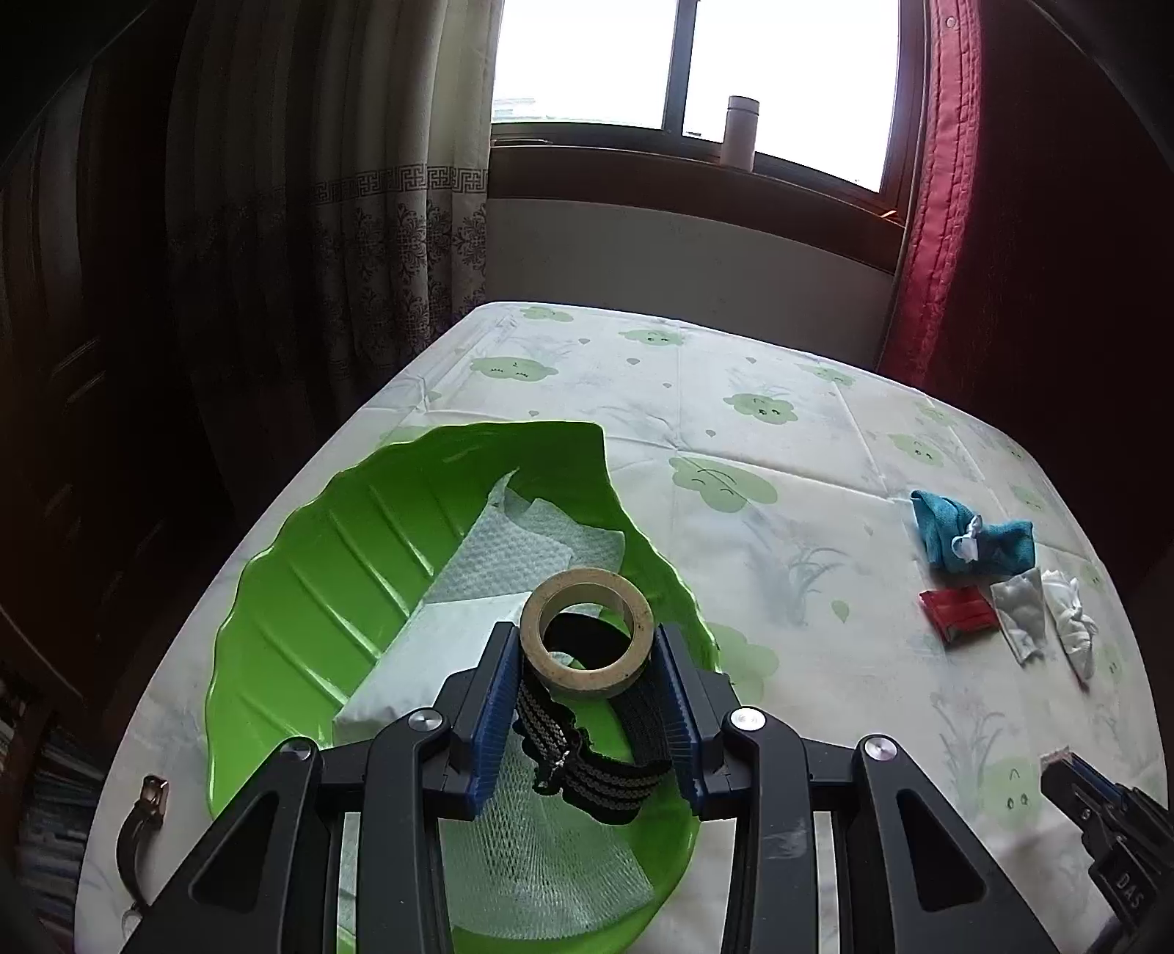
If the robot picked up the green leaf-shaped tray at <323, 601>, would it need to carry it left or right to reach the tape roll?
Right

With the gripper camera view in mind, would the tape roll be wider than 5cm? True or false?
False

